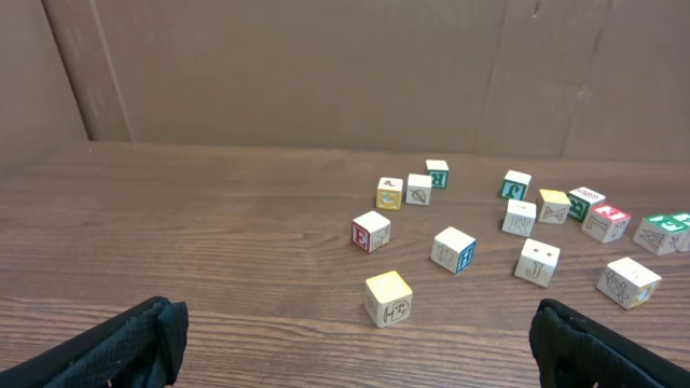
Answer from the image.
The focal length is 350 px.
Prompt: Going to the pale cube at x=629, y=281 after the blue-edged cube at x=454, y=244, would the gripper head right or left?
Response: Right

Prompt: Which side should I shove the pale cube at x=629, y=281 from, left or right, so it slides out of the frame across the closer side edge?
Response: Left

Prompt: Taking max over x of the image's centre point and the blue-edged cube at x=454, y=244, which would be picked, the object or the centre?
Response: The object

